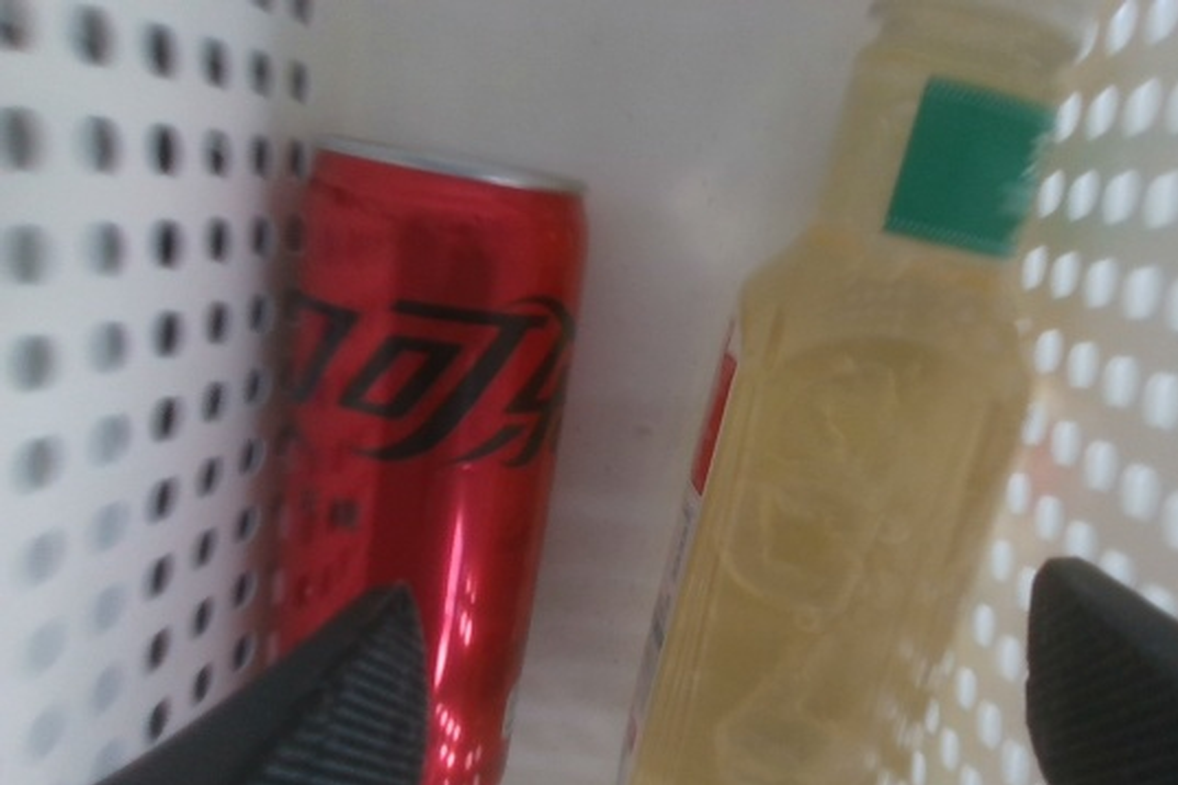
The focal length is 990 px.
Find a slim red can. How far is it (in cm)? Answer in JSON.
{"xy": [428, 417], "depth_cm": 19.7}
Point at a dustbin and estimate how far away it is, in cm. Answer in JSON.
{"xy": [132, 330], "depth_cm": 17.5}
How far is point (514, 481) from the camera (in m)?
0.21
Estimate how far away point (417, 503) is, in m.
0.20
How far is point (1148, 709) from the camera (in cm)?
9.2
